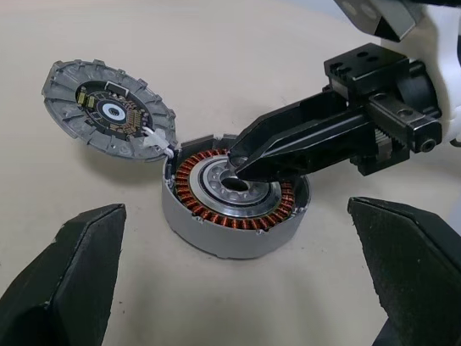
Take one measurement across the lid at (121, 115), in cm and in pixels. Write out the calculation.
Real size: about 8.4 cm
Edges: (47, 79), (176, 142)
Size in pixels = sqrt((176 - 47)^2 + (142 - 79)^2) = 144 px
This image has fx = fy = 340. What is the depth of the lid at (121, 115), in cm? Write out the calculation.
Depth = focal length * real size / size in pixels = 340 * 8.4 / 144 = 19.8 cm
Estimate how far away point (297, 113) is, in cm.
19.8
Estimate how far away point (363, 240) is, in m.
0.10
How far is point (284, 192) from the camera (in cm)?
20.3
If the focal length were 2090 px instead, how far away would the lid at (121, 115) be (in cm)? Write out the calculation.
Depth = focal length * real size / size in pixels = 2090 * 8.4 / 144 = 121.9 cm
